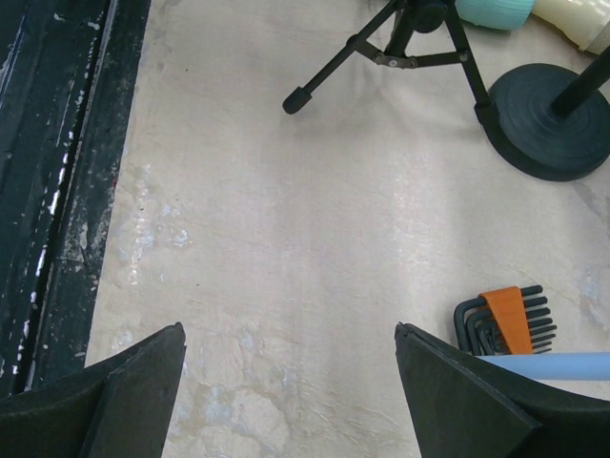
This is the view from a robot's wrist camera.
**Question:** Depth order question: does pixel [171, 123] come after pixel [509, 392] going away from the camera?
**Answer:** yes

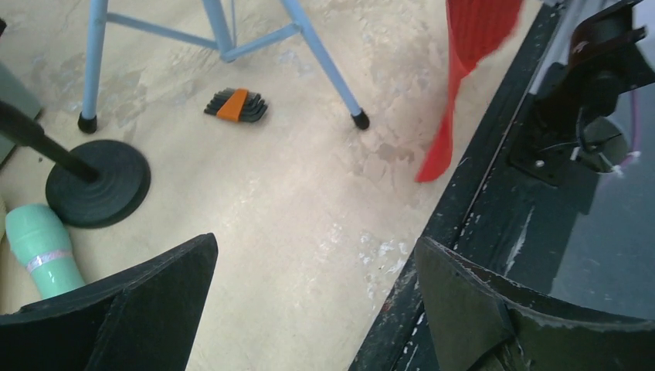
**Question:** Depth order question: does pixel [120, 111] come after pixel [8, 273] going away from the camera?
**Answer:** yes

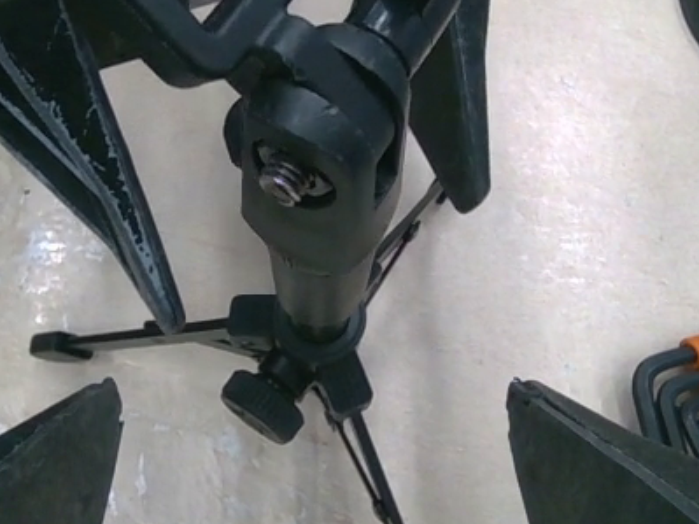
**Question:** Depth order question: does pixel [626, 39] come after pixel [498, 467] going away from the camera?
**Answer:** yes

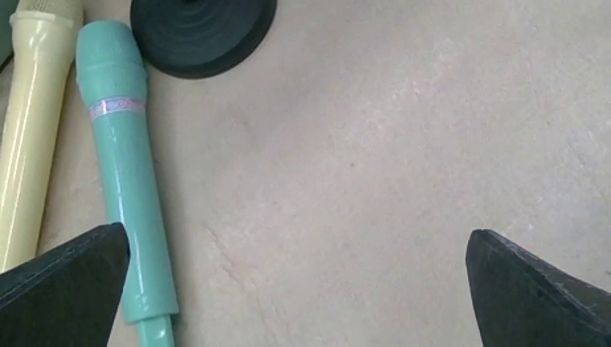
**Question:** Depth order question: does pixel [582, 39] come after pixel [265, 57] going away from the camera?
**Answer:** no

